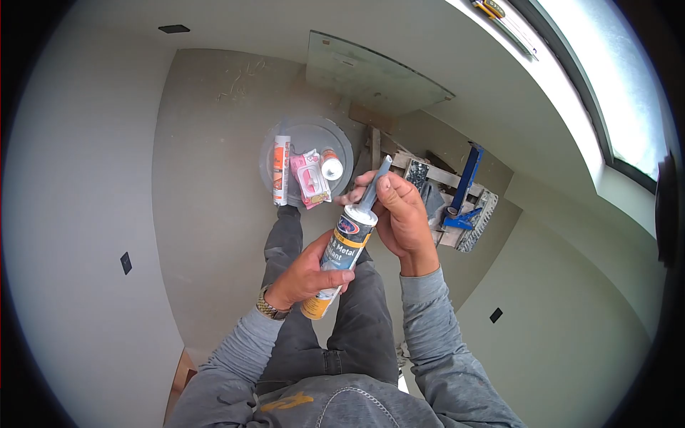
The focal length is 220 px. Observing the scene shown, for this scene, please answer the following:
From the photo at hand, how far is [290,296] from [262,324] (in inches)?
2.90

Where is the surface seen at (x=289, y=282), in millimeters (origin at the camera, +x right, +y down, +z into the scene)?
(-75, 105, 312)

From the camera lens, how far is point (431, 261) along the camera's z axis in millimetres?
288

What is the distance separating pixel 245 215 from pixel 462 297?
72.07 inches

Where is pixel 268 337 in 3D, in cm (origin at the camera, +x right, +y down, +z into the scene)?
(-12.2, 21.2, 31.5)

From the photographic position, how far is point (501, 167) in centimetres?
110.5

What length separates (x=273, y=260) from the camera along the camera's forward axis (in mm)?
664

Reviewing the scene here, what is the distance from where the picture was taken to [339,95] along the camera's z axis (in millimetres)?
862

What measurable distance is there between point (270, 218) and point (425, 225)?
102.8cm

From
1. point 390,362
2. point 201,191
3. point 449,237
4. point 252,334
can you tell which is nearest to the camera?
point 252,334

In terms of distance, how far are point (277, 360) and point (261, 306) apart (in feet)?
0.712

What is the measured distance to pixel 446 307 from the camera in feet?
0.971

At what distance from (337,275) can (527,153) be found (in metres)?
1.444

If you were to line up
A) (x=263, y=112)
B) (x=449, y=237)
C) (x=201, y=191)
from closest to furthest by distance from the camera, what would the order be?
(x=449, y=237), (x=263, y=112), (x=201, y=191)

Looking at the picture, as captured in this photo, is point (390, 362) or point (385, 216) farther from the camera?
point (390, 362)

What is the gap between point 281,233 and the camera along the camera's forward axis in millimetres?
814

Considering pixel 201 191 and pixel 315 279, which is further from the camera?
pixel 201 191

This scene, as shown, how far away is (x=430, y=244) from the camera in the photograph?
285 millimetres

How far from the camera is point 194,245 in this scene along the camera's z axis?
44.19 inches

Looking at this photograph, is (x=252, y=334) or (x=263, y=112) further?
(x=263, y=112)

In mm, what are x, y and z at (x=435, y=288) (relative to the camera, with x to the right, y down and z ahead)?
(143, 114, 292)

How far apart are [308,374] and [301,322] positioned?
15.8 centimetres

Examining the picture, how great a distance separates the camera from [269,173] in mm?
667
